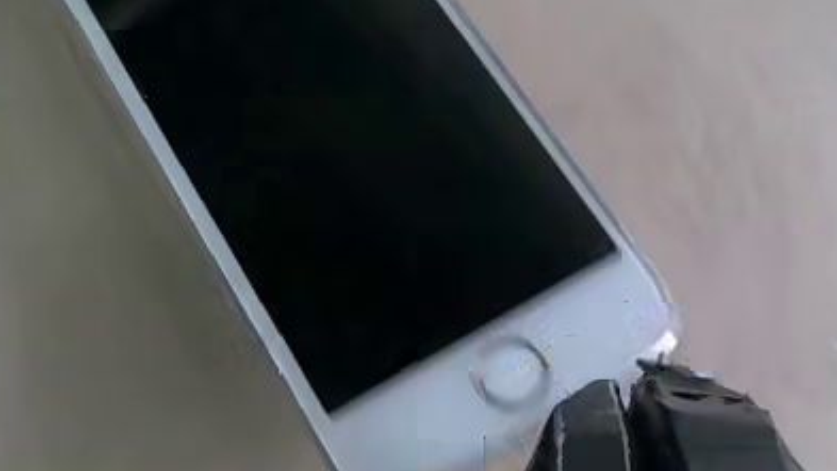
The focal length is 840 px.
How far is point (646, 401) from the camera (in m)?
0.08
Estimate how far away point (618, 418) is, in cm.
8.2
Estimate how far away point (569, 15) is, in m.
0.15
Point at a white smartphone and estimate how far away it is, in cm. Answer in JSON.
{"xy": [433, 273], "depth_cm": 12.5}
